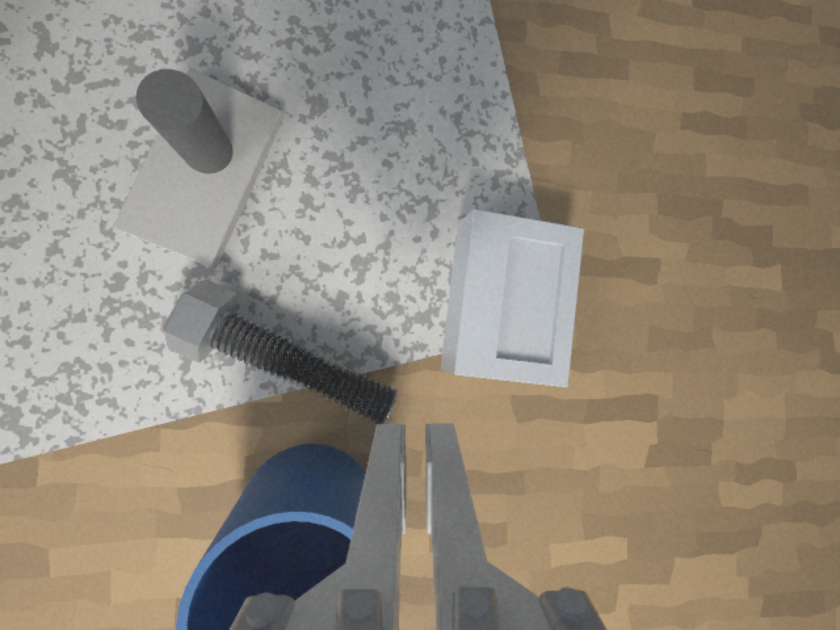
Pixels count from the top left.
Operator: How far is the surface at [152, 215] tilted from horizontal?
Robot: 0°.
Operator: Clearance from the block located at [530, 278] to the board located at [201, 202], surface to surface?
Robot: 10.5 cm.
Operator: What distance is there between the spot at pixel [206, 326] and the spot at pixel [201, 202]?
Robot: 6.4 cm.
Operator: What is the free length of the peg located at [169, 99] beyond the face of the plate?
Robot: 4.7 cm.
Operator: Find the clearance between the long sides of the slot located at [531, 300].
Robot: 2.9 cm.
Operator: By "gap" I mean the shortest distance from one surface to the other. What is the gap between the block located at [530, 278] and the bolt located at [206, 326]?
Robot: 2.6 cm.
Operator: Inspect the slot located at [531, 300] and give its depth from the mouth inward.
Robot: 0.4 cm.
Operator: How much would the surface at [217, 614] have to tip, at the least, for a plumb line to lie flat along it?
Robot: 0°.
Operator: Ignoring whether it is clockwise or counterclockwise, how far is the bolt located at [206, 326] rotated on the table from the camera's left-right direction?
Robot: 26°.
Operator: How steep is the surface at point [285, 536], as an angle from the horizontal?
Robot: 0°.
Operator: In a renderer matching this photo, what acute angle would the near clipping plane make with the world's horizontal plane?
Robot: 10°.
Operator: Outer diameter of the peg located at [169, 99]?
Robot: 2.3 cm.
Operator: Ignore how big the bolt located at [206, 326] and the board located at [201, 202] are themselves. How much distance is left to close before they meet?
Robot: 0.9 cm.
